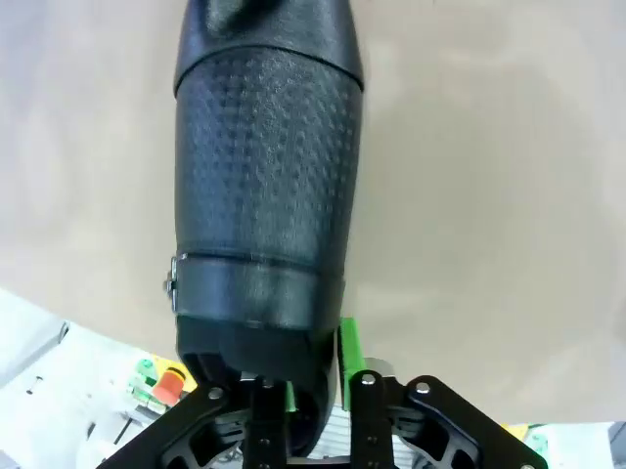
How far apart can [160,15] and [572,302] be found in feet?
0.994

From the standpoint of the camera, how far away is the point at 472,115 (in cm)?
15.1

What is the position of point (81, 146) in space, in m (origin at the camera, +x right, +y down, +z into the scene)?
(-0.155, -0.065, 0.198)

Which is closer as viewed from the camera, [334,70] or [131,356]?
[334,70]

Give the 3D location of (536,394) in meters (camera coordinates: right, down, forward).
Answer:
(0.191, 0.130, 0.242)

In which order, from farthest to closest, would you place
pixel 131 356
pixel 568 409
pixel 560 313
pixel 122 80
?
pixel 131 356 → pixel 568 409 → pixel 560 313 → pixel 122 80

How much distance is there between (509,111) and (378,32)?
7.3 centimetres

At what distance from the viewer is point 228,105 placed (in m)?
0.109

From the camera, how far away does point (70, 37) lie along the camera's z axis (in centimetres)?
15.8

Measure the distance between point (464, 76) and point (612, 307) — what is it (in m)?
0.195

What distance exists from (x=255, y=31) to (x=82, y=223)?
21.0cm

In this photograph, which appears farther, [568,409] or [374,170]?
[568,409]

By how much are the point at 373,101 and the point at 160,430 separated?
0.156 meters

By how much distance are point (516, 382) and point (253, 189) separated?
0.843 feet

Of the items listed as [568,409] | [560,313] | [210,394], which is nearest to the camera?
[210,394]

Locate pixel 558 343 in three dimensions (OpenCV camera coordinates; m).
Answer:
(0.181, 0.074, 0.211)

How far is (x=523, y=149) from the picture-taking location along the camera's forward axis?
0.152 m

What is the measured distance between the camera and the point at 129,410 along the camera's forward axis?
0.491 metres

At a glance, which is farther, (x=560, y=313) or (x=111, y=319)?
(x=111, y=319)

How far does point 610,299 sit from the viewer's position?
0.184 m

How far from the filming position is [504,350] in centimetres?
22.1

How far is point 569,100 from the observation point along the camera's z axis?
133 millimetres

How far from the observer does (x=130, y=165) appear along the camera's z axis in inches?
7.85
